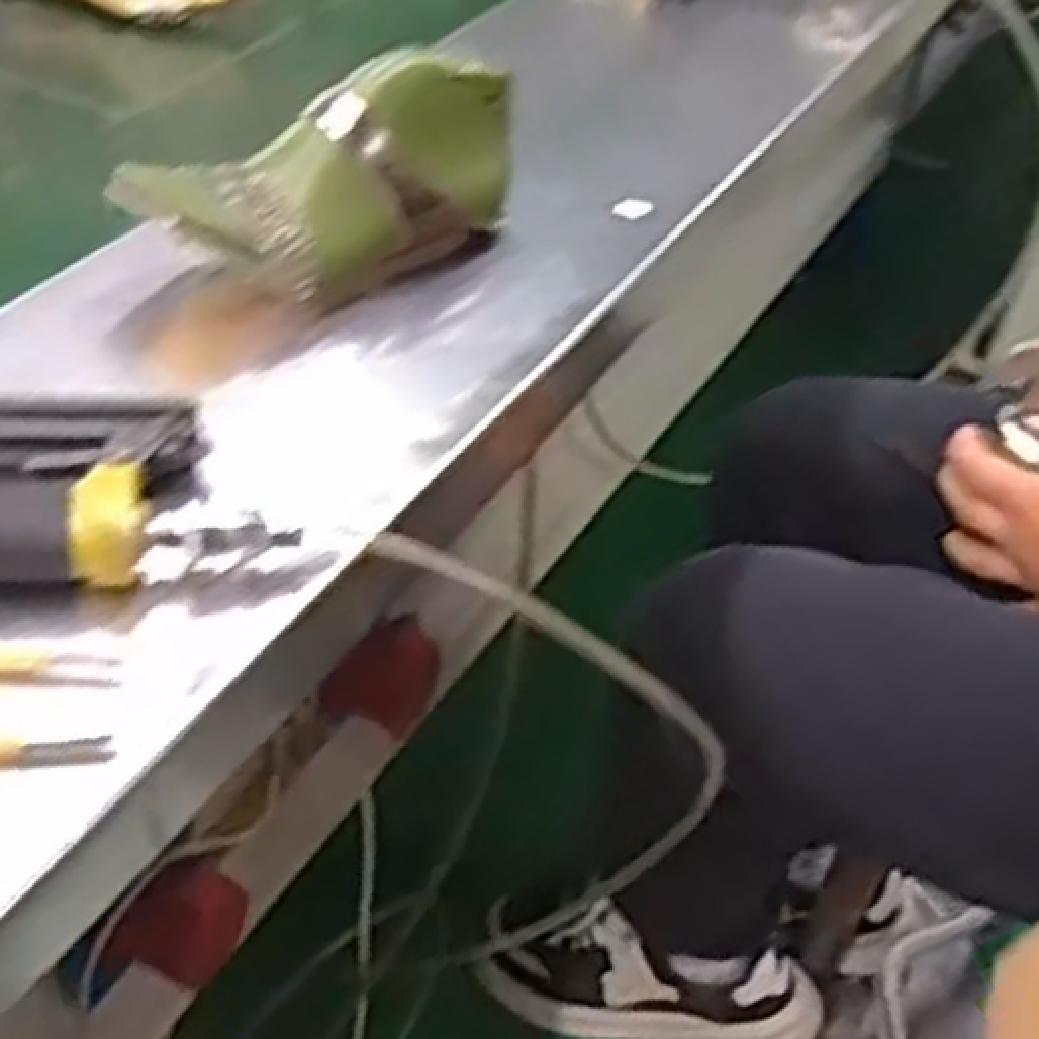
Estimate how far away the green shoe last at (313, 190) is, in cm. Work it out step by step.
Opposite edges: (154, 221), (505, 72)
Physical size ≈ 20.0 cm
Size in pixels = √((505 - 154)² + (221 - 72)²) = 381 px
Focal length ≈ 1450 px
Distance = focal length × physical size / size in pixels = 1450 × 20.0 / 381 = 76.1 cm
